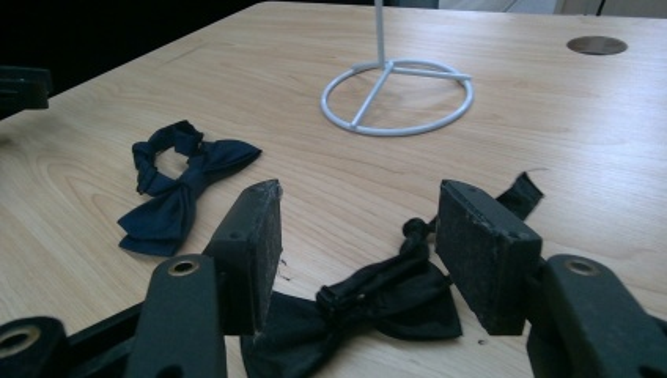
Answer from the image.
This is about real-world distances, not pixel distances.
The spot at pixel x=395, y=33 lies at a distance from the spot at pixel x=334, y=289 of about 0.372 m.
The estimated depth of the spot at pixel x=395, y=33 from the camera is 0.428 m.
Of the spot at pixel x=334, y=289 and the spot at pixel x=582, y=270, the camera is closer to the spot at pixel x=582, y=270.
The estimated depth of the spot at pixel x=285, y=44 from the camera is 0.456 m.
The camera is separated from the spot at pixel x=521, y=355 by 0.144 m.
The spot at pixel x=346, y=290 has a depth from the camera of 0.152 m.
